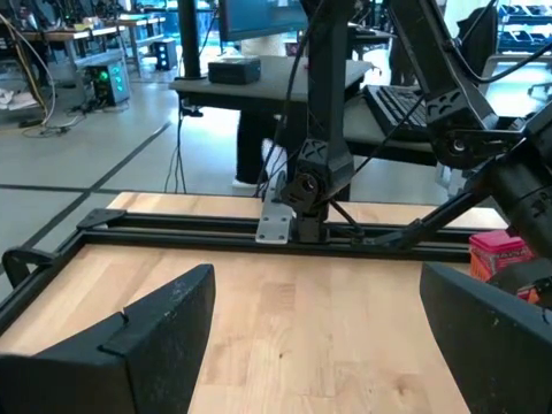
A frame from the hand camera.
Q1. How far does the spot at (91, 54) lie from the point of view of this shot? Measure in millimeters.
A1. The spot at (91, 54) sits about 4580 mm away.

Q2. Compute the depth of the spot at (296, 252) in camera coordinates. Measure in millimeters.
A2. It's 580 mm away.

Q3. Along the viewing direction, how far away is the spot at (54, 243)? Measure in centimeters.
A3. Depth: 209 cm.

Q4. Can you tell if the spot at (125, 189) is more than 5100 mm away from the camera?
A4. No

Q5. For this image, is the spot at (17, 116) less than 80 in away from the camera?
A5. No

